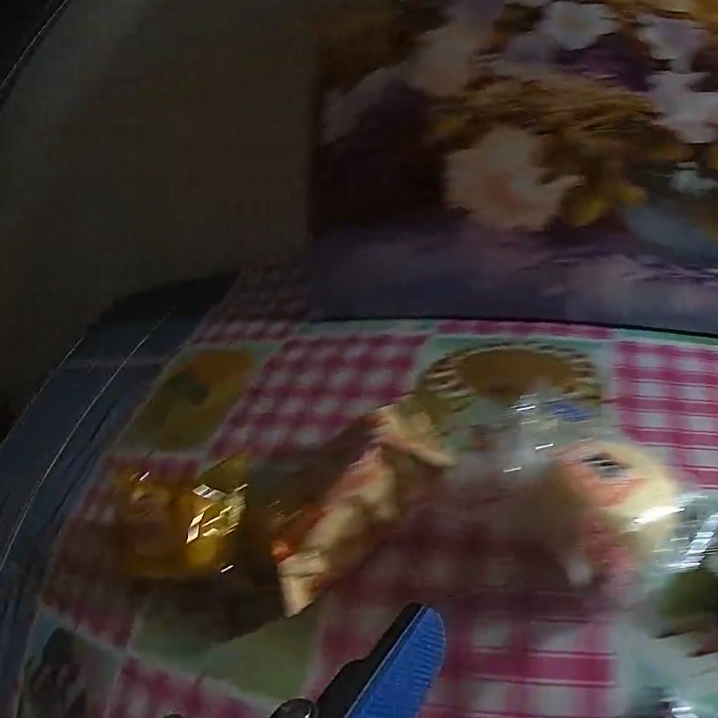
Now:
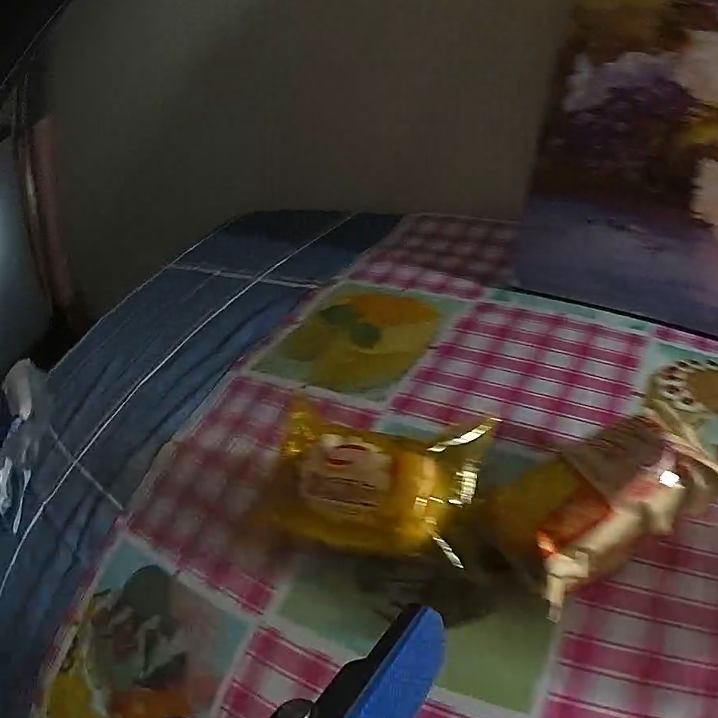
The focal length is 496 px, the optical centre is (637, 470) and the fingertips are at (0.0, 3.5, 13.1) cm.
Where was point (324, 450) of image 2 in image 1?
[131, 503]
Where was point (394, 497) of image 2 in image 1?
[175, 530]
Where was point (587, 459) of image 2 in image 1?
[320, 465]
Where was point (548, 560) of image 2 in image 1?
[282, 563]
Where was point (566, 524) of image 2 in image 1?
[297, 528]
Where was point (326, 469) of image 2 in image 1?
[136, 518]
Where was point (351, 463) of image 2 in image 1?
[148, 508]
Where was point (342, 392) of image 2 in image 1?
[177, 450]
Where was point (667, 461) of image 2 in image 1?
[370, 453]
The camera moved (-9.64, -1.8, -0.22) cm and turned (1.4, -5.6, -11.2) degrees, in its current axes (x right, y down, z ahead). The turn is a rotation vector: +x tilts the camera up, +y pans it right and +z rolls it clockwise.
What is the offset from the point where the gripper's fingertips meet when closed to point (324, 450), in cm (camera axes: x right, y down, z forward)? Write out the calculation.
Match in image 1: (131, 503)
Lens distortion: too large to triangulate
Depth ≈ 15.9 cm
Right of the camera ≈ -11.7 cm
Down from the camera ≈ -0.7 cm
From the fingertips = (right, down, depth) - fingertips = (-11.7, -0.7, 15.9) - (0.0, 3.5, 13.1) = (-11.7, -4.2, 2.8) cm
Between the fingers? no
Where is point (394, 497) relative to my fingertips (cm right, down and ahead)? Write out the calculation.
Match in image 1: (175, 530)
Lens distortion: too large to triangulate
Depth ≈ 16.1 cm
Right of the camera ≈ -8.6 cm
Down from the camera ≈ 1.0 cm
From the fingertips = (right, down, depth) - fingertips = (-8.6, 1.0, 16.1) - (0.0, 3.5, 13.1) = (-8.6, -2.5, 3.0) cm
Between the fingers? no
